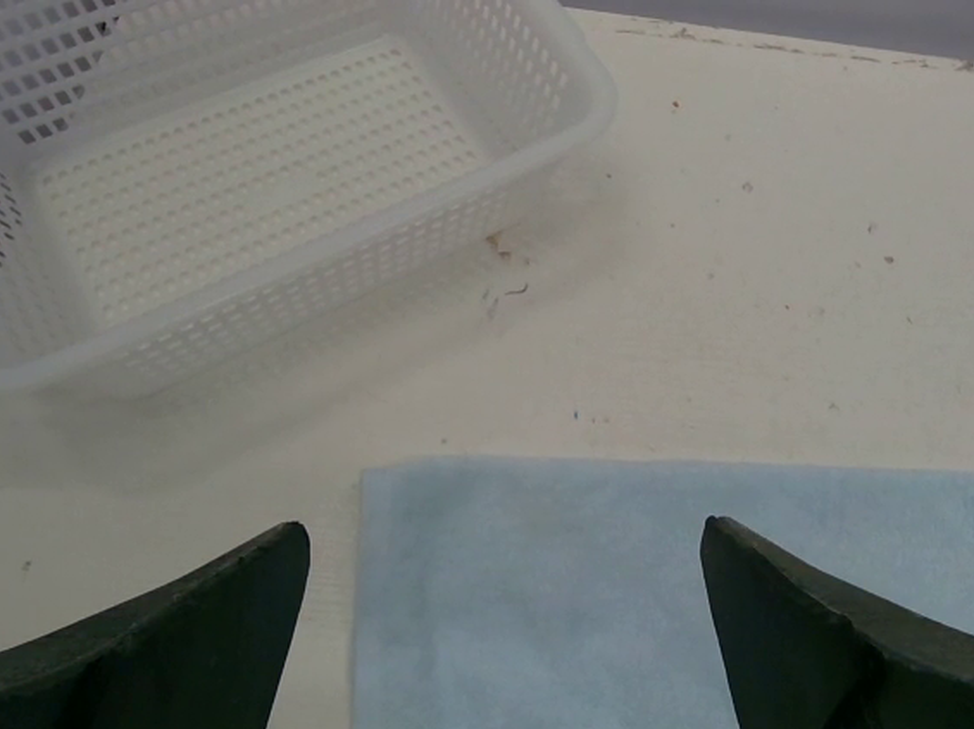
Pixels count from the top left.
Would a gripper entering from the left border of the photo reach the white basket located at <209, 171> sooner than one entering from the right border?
yes
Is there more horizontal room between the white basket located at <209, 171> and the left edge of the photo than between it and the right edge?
no
